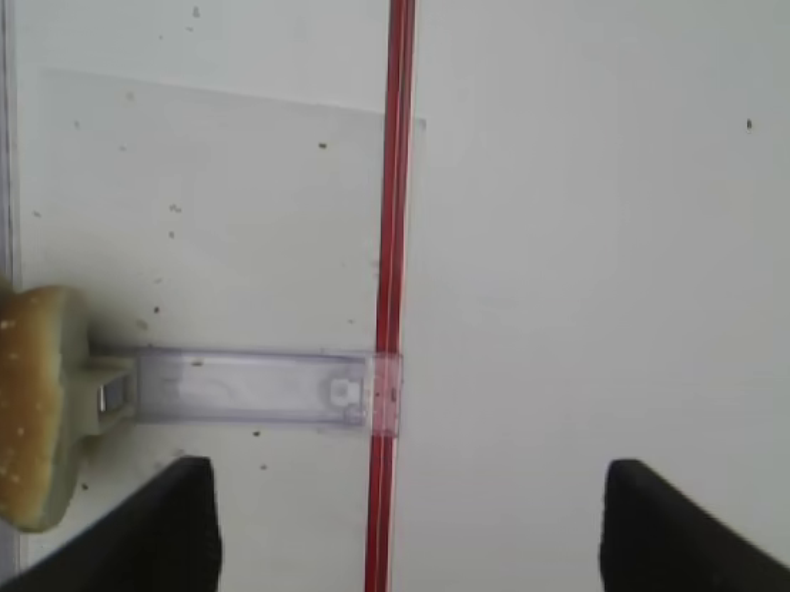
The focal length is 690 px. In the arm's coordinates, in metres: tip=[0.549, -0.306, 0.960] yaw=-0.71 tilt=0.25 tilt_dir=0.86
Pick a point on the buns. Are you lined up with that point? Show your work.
Buns: at (32, 408)
Where the gripper would land: (408, 339)
Error right in the picture ~ -0.120 m
Error up in the picture ~ -0.009 m
Picture right, in the arm's axes = (cos(yaw), sin(yaw)) = (cos(-0.71), sin(-0.71)) = (0.758, -0.652)
Picture up, in the arm's axes = (-sin(yaw), cos(yaw)) = (0.652, 0.758)
Move = error right * picture right + error up * picture up = -0.120 * (0.758, -0.652) + (-0.009) * (0.652, 0.758) = (-0.097, 0.071) m
Goal = tip + move = (0.549, -0.306) + (-0.097, 0.071) = (0.452, -0.235) m
Distance to move = sqrt((-0.097)**2 + 0.071**2) = 0.120 m
Lined up (within 0.02 m)? 0.120 >= 0.02, so no
